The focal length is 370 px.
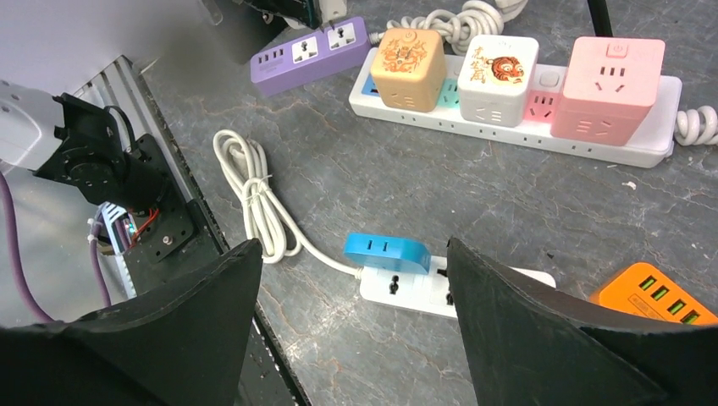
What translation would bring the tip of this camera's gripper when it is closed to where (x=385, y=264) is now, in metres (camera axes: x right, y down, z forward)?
(0.024, 0.032, 0.151)

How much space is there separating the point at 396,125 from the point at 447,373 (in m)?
0.258

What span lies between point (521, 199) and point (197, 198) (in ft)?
1.243

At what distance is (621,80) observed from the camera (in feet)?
0.872

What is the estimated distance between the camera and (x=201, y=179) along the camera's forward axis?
0.476 meters

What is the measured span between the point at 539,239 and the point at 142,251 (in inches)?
17.72

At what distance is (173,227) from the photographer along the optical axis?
1.457 ft

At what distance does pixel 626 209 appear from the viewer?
31.6 centimetres

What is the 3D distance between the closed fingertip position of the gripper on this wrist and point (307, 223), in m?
0.261

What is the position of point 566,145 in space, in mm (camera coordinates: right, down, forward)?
(190, -54, 331)

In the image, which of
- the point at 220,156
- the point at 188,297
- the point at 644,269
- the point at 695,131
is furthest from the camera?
the point at 220,156

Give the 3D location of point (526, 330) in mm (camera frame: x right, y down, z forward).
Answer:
(38, 28, 81)

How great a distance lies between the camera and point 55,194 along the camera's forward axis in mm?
553

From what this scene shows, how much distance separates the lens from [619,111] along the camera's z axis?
0.268 meters

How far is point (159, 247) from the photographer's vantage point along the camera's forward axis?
0.442 metres

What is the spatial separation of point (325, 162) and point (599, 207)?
278 millimetres

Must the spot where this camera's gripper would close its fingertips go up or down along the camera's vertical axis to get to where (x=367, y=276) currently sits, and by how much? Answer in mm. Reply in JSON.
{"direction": "down", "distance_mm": 48}

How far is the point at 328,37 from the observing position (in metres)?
0.453

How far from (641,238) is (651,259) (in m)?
0.018

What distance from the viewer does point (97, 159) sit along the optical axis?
1.211 ft

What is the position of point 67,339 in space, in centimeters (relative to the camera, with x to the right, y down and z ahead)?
(-4.0, 1.9, 5.0)

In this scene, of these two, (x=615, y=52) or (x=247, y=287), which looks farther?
(x=615, y=52)

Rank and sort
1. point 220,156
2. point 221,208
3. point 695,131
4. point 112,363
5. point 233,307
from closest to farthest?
point 112,363 → point 233,307 → point 695,131 → point 220,156 → point 221,208

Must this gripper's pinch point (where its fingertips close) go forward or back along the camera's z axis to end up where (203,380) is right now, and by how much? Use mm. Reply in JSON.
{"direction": "back", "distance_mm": 57}

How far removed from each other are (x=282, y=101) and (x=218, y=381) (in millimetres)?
425

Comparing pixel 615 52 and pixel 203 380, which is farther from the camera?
pixel 615 52

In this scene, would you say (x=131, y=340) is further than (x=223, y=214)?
No
